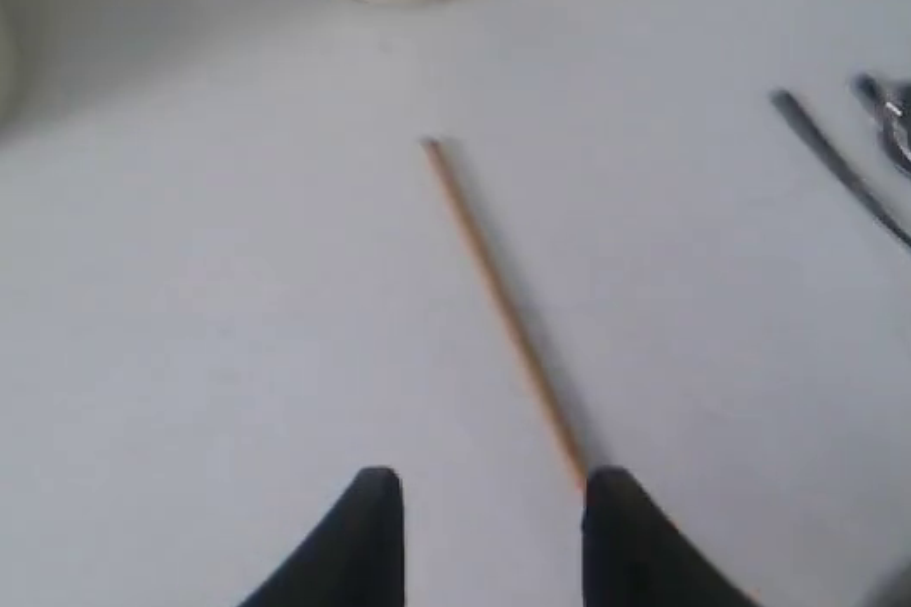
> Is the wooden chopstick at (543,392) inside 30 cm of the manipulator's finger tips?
Yes.
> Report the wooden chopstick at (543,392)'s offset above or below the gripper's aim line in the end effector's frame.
7.2 cm down.
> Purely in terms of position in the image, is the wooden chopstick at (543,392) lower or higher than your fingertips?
Higher.
